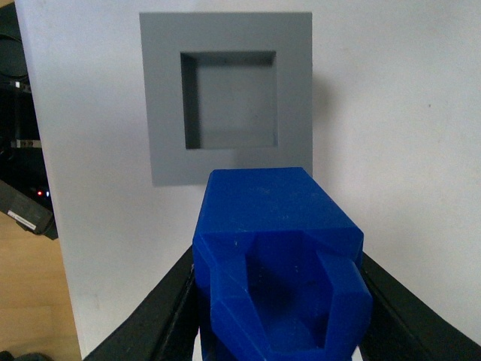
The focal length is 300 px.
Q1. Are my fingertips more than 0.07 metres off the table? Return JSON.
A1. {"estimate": true}

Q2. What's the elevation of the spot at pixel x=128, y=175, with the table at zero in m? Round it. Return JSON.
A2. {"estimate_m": 0.00}

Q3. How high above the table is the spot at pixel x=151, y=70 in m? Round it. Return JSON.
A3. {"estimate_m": 0.09}

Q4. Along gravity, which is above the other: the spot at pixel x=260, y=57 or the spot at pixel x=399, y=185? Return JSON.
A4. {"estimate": "spot at pixel x=260, y=57"}

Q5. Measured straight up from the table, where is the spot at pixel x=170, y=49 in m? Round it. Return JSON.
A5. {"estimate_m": 0.09}

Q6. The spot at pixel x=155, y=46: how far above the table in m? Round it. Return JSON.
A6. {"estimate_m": 0.09}

